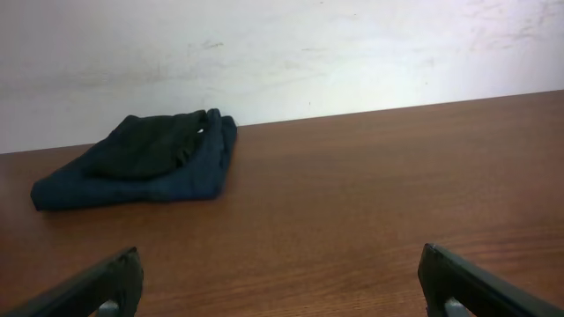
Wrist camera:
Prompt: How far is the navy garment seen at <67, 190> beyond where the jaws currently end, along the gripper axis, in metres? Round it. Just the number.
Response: 0.26

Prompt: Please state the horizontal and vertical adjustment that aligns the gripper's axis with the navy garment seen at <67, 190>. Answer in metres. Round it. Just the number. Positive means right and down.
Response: [-0.30, 0.14]

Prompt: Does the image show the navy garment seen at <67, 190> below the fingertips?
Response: no

